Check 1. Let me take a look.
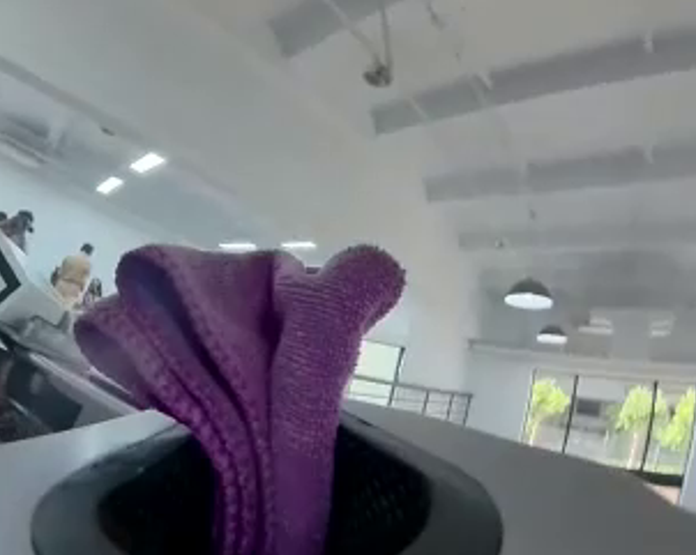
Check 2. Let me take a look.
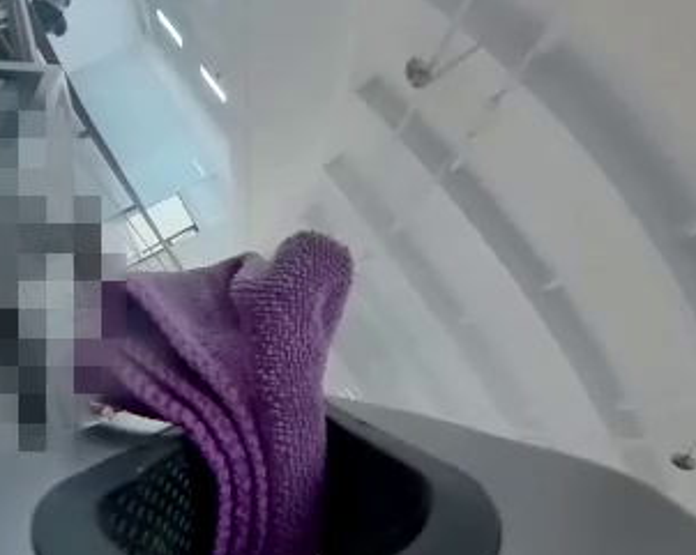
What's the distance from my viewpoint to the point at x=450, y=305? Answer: about 4.82 m
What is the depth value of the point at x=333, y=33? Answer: about 2.82 m
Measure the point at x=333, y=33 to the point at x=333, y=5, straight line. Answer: about 0.31 m
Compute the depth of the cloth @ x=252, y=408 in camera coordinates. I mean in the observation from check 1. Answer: about 0.08 m
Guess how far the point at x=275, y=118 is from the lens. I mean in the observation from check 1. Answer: about 2.95 m
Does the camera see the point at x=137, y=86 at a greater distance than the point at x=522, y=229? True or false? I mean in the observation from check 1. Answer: false
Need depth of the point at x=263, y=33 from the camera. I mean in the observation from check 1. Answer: about 2.61 m
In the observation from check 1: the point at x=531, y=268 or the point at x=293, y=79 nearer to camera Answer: the point at x=293, y=79
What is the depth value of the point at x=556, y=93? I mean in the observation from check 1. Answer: about 2.80 m
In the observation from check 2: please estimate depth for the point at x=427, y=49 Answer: about 2.74 m
